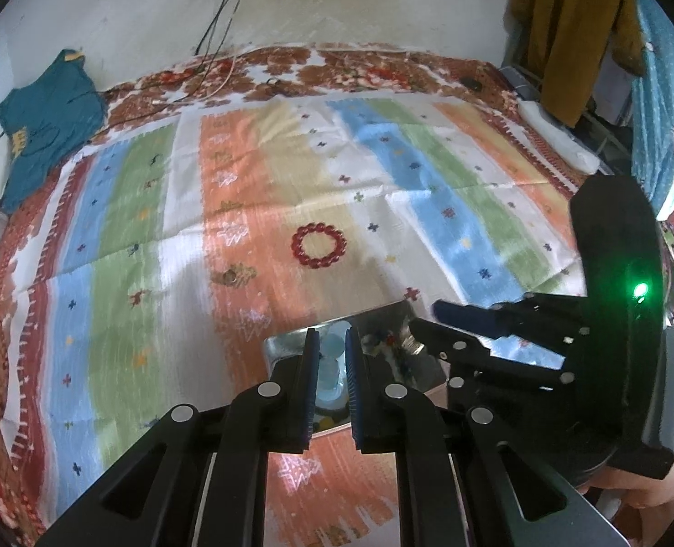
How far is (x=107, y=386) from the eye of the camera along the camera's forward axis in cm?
21.9

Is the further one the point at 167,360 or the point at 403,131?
the point at 403,131

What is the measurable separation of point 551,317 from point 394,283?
0.224 metres

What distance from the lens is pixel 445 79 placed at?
805mm

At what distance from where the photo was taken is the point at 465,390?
0.108 metres

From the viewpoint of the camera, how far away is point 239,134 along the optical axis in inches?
19.59

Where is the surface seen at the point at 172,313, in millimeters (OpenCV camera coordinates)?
(-191, 47, 283)

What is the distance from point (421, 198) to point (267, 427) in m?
0.435

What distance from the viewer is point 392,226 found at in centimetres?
39.3

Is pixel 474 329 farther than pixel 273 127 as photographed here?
No

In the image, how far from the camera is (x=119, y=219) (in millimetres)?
351

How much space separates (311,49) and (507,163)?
734mm

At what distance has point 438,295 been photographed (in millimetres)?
332

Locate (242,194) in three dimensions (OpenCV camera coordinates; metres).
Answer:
(-0.147, -0.122, 0.407)

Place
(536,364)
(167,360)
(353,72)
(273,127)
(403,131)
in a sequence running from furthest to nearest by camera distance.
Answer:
1. (353,72)
2. (403,131)
3. (273,127)
4. (536,364)
5. (167,360)

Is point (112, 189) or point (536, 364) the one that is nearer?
point (536, 364)

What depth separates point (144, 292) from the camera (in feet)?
0.956

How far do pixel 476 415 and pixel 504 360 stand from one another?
0.213 feet

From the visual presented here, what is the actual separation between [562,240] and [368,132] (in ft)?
1.564

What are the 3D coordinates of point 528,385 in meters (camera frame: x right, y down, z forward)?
(0.083, 0.049, 0.093)

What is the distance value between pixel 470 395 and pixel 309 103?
0.703 meters

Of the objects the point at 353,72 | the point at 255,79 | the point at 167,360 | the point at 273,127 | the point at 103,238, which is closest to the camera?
the point at 167,360

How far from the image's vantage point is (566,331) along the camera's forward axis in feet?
0.375
